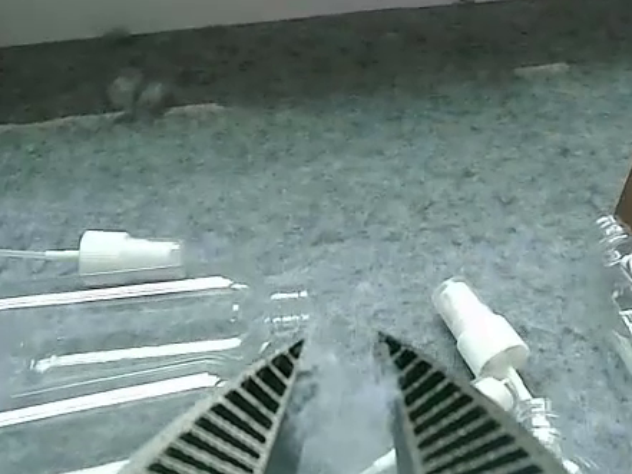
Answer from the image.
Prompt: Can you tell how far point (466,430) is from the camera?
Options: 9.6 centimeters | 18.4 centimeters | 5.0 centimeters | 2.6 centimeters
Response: 9.6 centimeters

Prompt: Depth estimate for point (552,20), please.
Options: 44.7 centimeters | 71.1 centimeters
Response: 44.7 centimeters

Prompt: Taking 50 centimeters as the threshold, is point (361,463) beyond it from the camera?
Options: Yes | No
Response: No

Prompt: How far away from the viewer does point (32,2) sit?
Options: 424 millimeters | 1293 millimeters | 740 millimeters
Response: 424 millimeters

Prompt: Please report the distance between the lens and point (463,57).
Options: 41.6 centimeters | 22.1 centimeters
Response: 41.6 centimeters

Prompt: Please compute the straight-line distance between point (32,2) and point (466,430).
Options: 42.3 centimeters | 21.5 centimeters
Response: 42.3 centimeters

